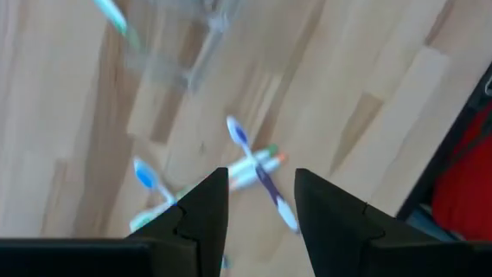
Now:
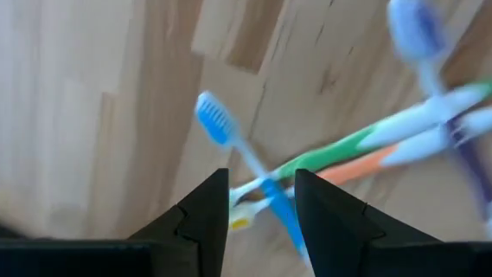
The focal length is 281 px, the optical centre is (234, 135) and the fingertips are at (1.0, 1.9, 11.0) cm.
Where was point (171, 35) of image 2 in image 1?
[112, 122]
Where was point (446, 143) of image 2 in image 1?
[257, 177]
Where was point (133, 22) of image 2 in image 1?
[86, 109]
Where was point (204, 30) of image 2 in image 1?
[134, 120]
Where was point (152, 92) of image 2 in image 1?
[98, 157]
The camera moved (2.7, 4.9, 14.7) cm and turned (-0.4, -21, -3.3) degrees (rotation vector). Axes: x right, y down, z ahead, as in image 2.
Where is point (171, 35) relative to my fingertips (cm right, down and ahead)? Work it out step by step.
Match in image 1: (112, 122)
Lens distortion: small
With the camera's turn undone = (112, 122) rotated by (0.4, 21, 3.3) degrees = (223, 118)
Parallax in y = 118 − 35 = 83 px
Pixels from centre = 118 − 135 = -17 px
Depth = (focal length × move down − pixels from centre × move ahead) ÷ parallax = (281 × 4.9 − (-17) × 14.7) ÷ 83 = (1376.9 − (-249.9)) ÷ 83 = 1626.8 ÷ 83 = 19.6 cm
Right of the camera = (x − centre x) × depth ÷ focal length = (171 − 234) × 19.6 ÷ 281 = -4.4 cm
Down from the camera = (y − centre y) × depth ÷ focal length = (35 − 135) × 19.6 ÷ 281 = -7.0 cm
Offset = (right, down, depth) − fingertips = (-4.4, -7.0, 19.6) − (1.0, 1.9, 11.0) = (-5.4, -8.9, 8.6) cm
Between the fingers? no
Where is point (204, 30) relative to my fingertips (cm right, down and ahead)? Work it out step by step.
Match in image 1: (134, 120)
Lens distortion: small
With the camera's turn undone = (134, 120) rotated by (0.4, 21, 3.3) degrees = (242, 116)
Parallax in y = 116 − 30 = 86 px
Pixels from centre = 116 − 135 = -19 px
Depth = (focal length × move down − pixels from centre × move ahead) ÷ parallax = (281 × 4.9 − (-19) × 14.7) ÷ 86 = (1376.9 − (-279.3)) ÷ 86 = 1656.2 ÷ 86 = 19.3 cm
Right of the camera = (x − centre x) × depth ÷ focal length = (204 − 234) × 19.3 ÷ 281 = -2.1 cm
Down from the camera = (y − centre y) × depth ÷ focal length = (30 − 135) × 19.3 ÷ 281 = -7.2 cm
Offset = (right, down, depth) − fingertips = (-2.1, -7.2, 19.3) − (1.0, 1.9, 11.0) = (-3.1, -9.1, 8.3) cm
Between the fingers? no
